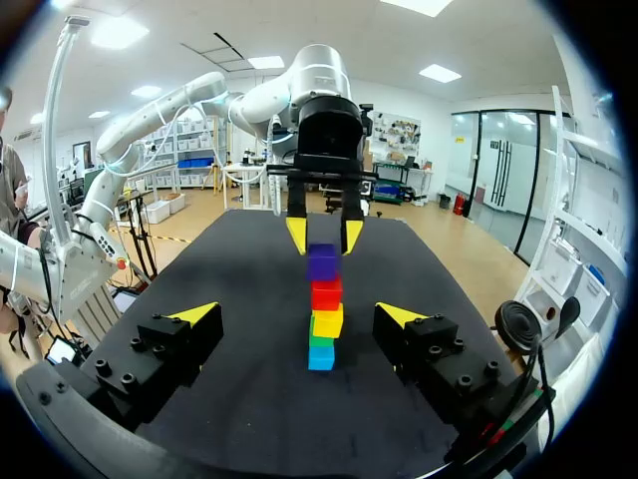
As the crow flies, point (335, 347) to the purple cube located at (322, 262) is 0.146 meters.
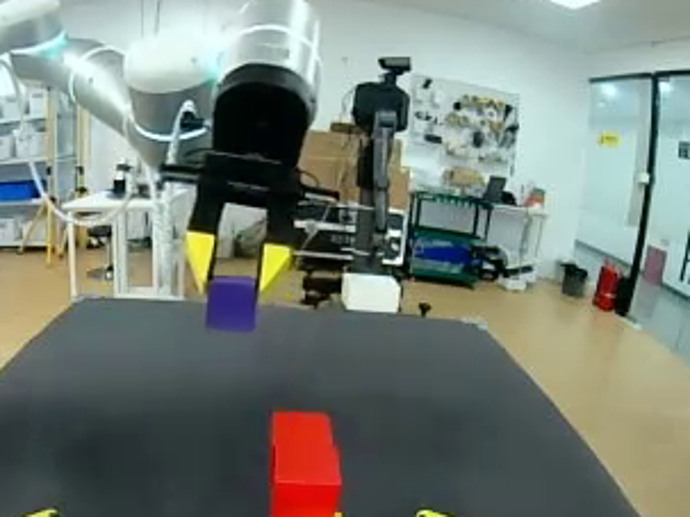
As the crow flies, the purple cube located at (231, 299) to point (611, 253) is 4.980 meters.
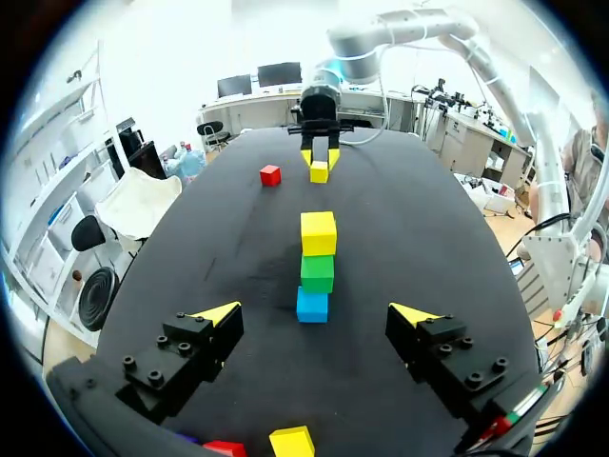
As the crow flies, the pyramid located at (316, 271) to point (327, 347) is 0.084 meters.
